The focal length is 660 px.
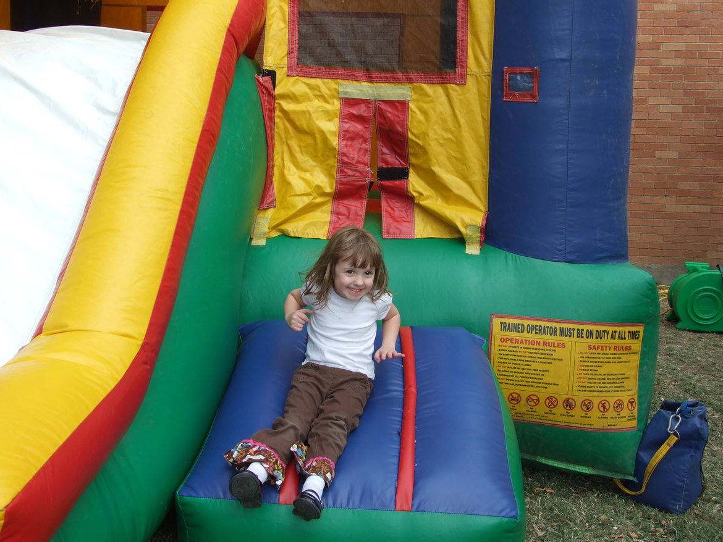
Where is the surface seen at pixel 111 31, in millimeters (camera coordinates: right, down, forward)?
(-1138, -1093, 3015)

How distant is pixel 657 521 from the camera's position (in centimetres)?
262

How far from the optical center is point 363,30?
3.14 m

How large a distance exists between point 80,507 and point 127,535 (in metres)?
0.25

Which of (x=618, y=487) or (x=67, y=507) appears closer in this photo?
(x=67, y=507)

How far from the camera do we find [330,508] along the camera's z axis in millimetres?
1949

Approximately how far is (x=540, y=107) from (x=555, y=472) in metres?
1.63

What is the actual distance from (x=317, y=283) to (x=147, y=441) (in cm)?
83

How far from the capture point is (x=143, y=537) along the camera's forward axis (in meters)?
1.94

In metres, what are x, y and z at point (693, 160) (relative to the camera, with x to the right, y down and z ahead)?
(3.34, -1.11, 6.65)

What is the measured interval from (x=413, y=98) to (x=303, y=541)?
6.74ft

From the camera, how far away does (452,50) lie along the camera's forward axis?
3089 mm

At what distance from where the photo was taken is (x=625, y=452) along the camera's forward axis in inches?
110

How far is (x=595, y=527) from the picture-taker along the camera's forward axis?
256 cm

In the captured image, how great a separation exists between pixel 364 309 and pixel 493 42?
1.45 meters

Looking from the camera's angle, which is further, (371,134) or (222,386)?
(371,134)

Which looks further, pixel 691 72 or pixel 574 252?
pixel 691 72

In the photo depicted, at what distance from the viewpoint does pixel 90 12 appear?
4.73 m

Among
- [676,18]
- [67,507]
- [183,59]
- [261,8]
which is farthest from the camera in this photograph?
[676,18]

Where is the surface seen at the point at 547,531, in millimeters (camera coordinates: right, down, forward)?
(710, 992, 2518)

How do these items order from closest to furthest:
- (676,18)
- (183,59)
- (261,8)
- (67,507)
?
(67,507) < (183,59) < (261,8) < (676,18)

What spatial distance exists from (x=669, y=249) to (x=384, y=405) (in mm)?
5433

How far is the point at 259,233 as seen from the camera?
3078mm
